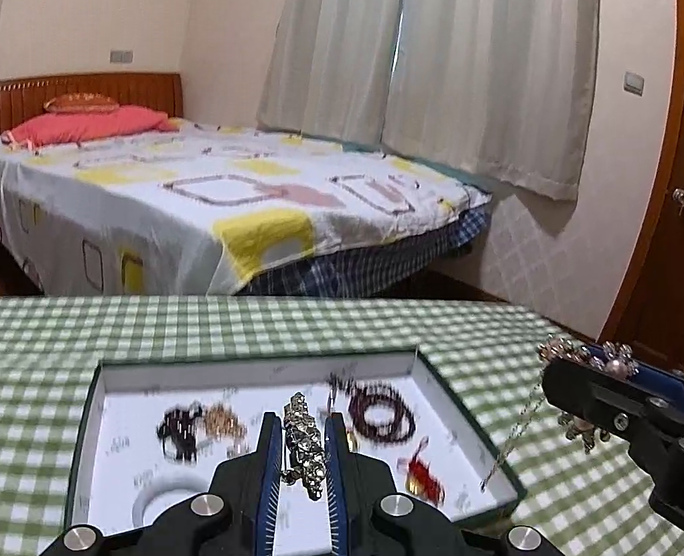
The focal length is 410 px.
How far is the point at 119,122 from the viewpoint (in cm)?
183.2

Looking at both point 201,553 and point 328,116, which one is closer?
point 201,553

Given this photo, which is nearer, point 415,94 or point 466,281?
point 415,94

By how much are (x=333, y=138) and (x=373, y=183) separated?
34.00 inches

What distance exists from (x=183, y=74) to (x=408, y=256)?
237.0 centimetres

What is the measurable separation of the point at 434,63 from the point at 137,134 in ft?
4.966

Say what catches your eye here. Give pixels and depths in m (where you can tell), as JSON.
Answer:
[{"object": "gold chain", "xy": [223, 419]}, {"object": "green jewelry tray", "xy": [89, 415], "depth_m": 0.276}, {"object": "bed", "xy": [223, 206], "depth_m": 0.717}, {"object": "red charm", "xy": [421, 467], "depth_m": 0.313}, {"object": "white jade bangle", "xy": [162, 488]}, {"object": "rhinestone hair clip", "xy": [303, 448], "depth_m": 0.119}]

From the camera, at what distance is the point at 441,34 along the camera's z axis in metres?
1.588

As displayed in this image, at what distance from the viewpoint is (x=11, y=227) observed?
3.839 feet

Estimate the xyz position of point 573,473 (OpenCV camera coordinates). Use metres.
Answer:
(0.241, 0.188, 0.336)

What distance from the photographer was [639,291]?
1481mm

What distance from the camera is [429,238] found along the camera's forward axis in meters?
1.316

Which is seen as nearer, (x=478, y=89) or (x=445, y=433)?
(x=445, y=433)

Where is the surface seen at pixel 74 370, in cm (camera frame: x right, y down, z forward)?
(-27.7, 9.1, 35.7)

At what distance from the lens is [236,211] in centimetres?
69.5

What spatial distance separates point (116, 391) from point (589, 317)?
1871mm

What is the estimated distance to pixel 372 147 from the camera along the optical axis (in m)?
1.963

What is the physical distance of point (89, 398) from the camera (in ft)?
0.942
